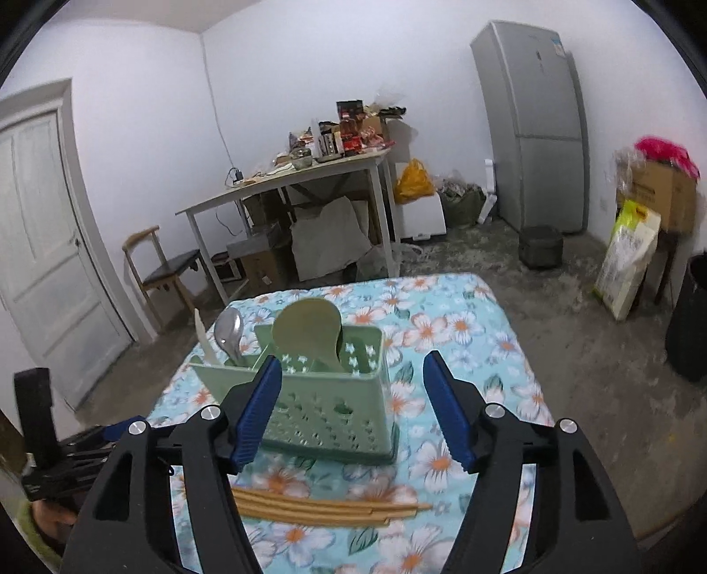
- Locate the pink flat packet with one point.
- This photo doesn't show any pink flat packet.
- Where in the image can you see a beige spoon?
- 309,330
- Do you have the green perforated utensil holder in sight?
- Yes.
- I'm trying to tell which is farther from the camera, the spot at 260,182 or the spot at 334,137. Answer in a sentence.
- That would be the spot at 334,137.
